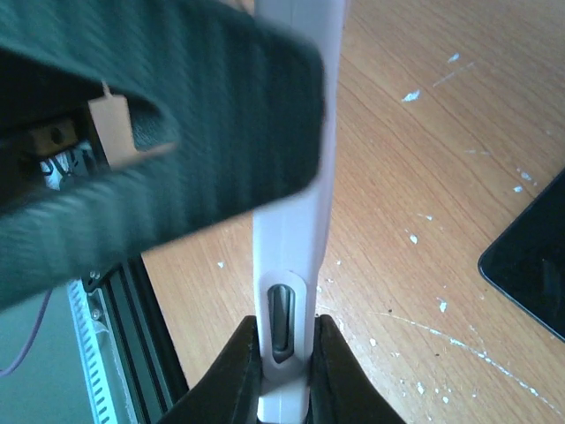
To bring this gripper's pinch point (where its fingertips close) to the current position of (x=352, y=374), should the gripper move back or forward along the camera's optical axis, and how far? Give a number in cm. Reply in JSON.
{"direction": "back", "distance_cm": 3.5}

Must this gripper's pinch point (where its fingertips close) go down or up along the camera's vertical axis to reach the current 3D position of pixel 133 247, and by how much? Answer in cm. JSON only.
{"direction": "up", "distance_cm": 2.8}

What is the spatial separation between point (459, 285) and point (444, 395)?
70mm

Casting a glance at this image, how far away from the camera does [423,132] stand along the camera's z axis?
0.254m

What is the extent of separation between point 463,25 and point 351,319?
0.232 meters

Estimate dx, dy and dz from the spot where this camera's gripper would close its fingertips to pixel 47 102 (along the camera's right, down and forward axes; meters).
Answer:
(-0.083, -0.070, 0.023)

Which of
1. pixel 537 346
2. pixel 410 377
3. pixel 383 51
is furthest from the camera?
pixel 383 51

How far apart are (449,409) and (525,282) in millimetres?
93

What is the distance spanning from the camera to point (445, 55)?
25.4 centimetres

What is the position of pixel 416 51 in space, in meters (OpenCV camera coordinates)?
(0.104, -0.123, 0.267)

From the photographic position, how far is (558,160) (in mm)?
208

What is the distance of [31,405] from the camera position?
0.479 m

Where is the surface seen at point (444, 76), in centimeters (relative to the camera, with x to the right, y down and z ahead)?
(11.9, -9.9, 25.2)

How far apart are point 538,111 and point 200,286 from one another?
310mm

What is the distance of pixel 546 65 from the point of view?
21.9 cm

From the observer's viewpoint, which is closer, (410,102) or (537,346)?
(537,346)

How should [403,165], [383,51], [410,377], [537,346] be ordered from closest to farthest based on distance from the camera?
[537,346] < [410,377] < [403,165] < [383,51]

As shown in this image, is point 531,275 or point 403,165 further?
point 403,165

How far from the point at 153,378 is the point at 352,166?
0.976ft

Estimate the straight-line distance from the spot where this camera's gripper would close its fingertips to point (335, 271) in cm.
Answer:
18.3

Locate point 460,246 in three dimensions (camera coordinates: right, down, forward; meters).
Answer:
(0.119, 0.024, 0.228)

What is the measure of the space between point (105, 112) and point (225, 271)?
13.29 inches

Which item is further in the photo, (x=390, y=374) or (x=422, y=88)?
(x=422, y=88)

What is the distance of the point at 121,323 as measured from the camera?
0.402 m

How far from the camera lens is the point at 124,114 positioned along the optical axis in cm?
47.7

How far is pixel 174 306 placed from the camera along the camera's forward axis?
363 mm

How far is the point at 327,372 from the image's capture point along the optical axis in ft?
0.199
